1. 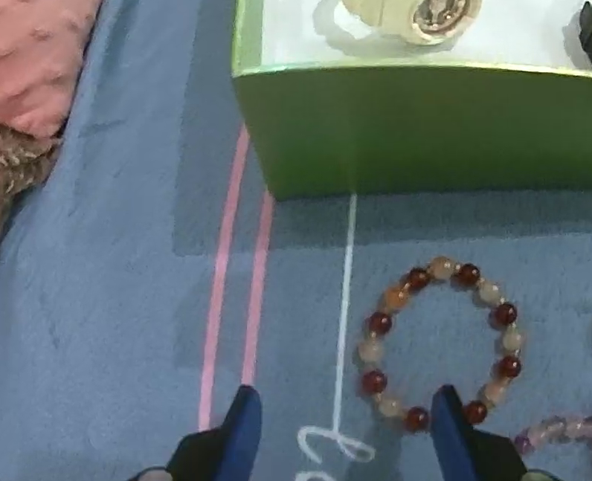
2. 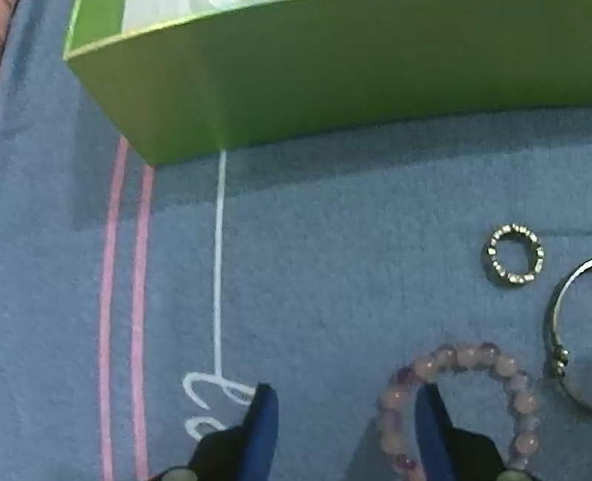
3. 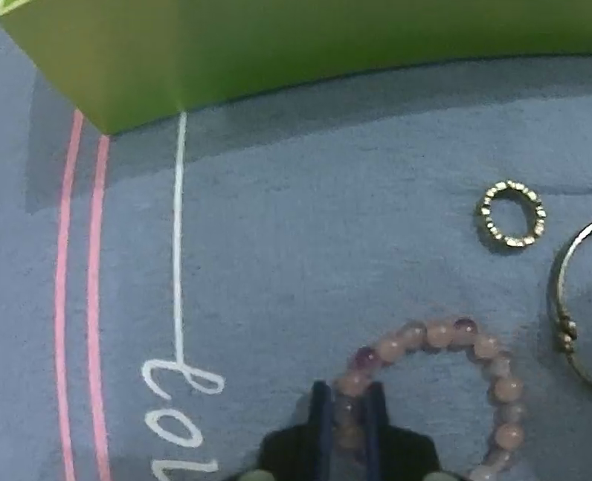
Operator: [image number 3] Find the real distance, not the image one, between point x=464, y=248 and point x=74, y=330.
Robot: ~5 inches
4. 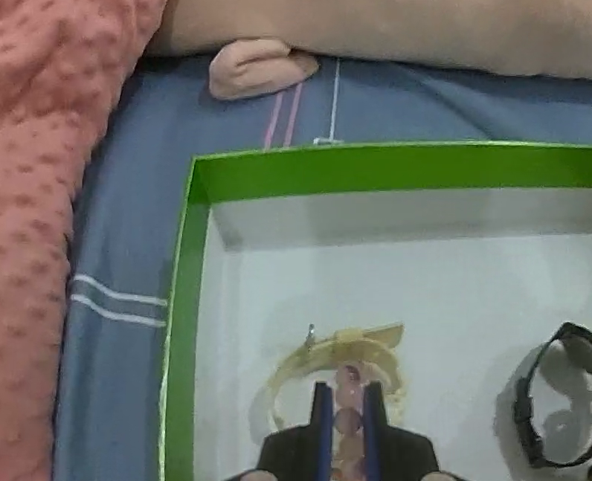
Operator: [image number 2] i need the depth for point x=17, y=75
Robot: ~8 inches
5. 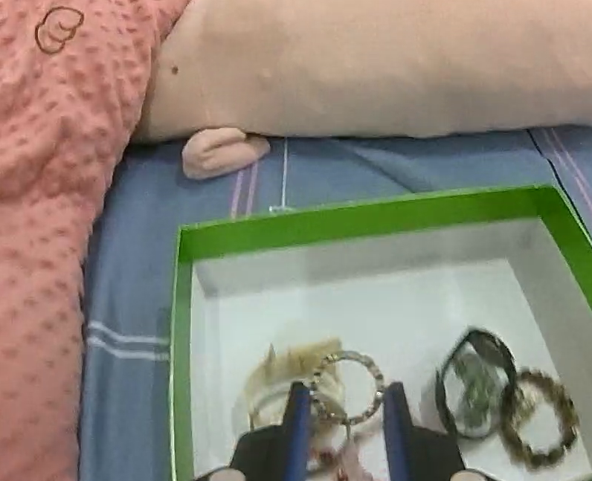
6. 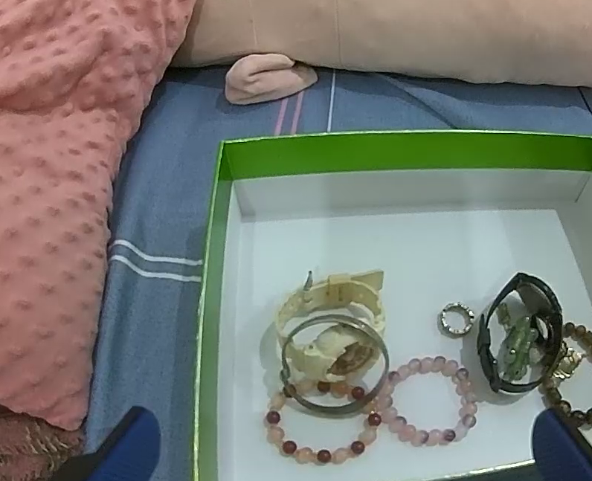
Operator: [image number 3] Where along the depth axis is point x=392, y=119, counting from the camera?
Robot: ~6 inches
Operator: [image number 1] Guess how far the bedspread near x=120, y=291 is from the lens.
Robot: ~7 inches
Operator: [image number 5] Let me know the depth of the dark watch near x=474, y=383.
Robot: ~11 inches
